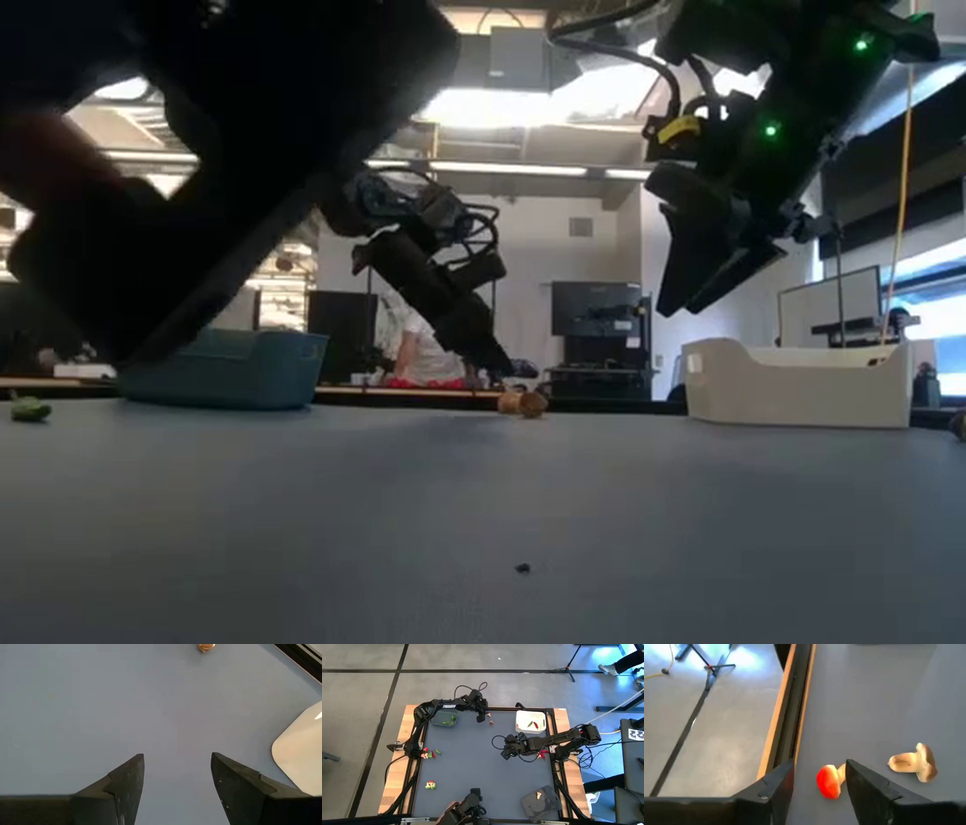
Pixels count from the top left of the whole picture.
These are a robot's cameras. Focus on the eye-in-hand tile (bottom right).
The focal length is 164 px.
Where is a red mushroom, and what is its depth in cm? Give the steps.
Pixel: (829, 782)
Opposite edges: (830, 798), (831, 764)
Size in pixels = √((831 - 830)² + (798 - 764)²) = 34 px
Physical size ≈ 2.7 cm
Distance = focal length × physical size / size in pixels = 164 × 2.7 / 34 = 13.0 cm
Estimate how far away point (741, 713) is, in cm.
135.6
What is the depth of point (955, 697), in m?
0.165
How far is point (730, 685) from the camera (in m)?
1.550
